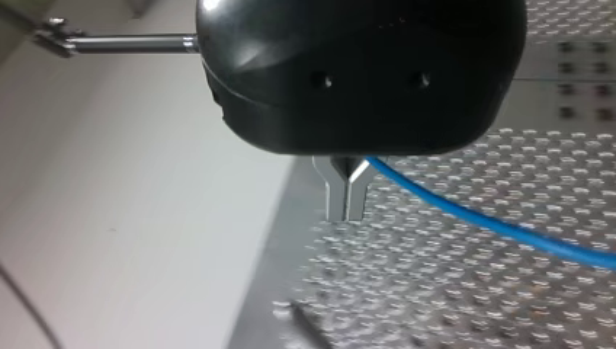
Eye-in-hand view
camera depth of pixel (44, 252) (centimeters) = 140
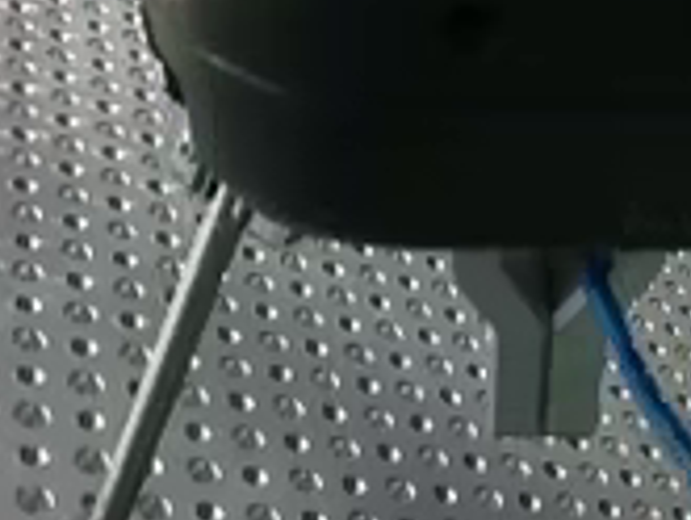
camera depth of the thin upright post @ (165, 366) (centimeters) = 26
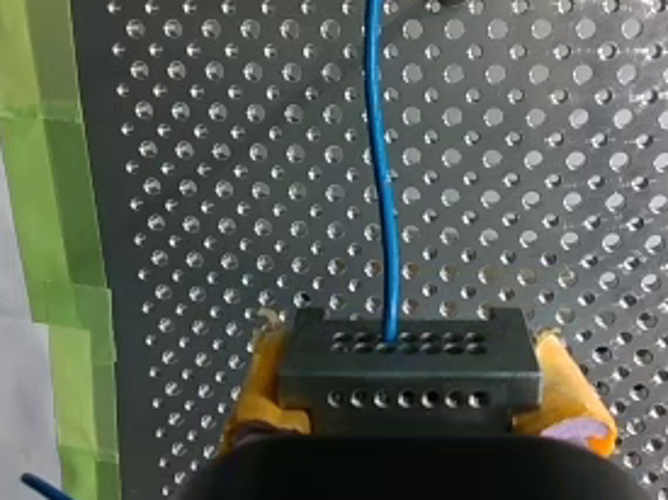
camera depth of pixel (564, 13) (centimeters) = 33
